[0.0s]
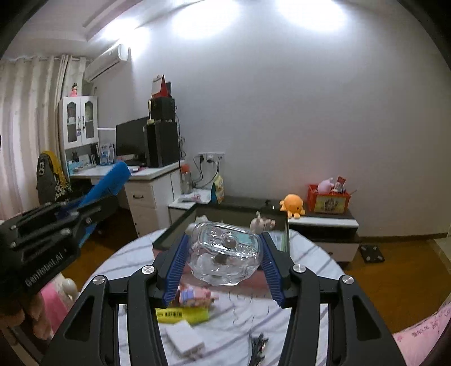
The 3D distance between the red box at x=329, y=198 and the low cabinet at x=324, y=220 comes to 166 mm.
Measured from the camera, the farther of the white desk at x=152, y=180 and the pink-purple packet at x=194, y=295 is the white desk.
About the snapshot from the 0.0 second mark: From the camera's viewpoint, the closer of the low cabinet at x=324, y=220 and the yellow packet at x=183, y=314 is the yellow packet.
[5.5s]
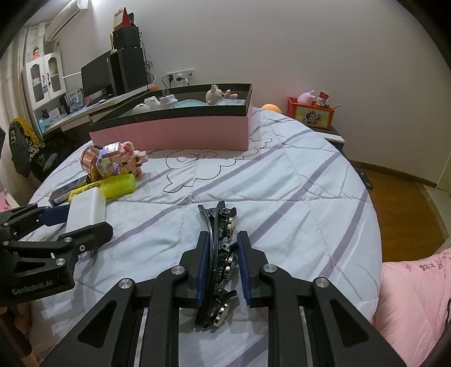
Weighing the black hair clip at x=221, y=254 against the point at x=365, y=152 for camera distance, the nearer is the black hair clip at x=221, y=254.
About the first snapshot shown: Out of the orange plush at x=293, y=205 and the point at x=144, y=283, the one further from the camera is the orange plush at x=293, y=205.
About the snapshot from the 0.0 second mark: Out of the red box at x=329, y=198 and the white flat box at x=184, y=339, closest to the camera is the white flat box.
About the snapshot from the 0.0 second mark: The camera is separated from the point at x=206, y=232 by 114 mm.
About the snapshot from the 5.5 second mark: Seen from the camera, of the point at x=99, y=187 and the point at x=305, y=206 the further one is the point at x=99, y=187.
